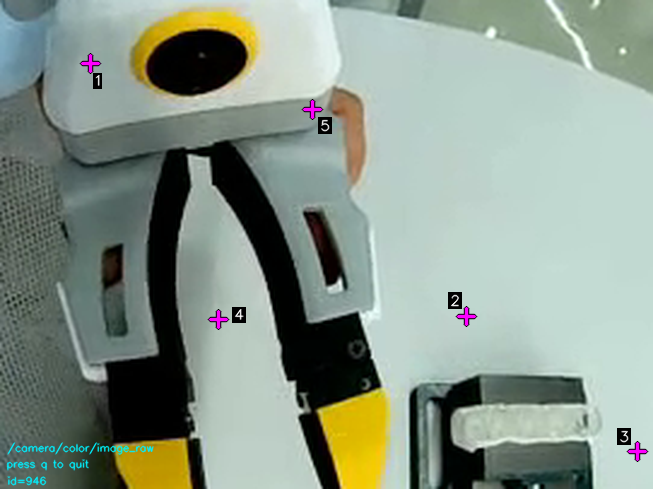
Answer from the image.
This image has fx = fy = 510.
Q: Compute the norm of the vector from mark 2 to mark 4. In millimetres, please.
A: 172 mm
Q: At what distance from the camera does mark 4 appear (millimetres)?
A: 320 mm
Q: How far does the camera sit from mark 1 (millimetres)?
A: 97 mm
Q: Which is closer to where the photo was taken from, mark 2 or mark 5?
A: Mark 5
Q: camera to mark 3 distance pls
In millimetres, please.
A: 317 mm
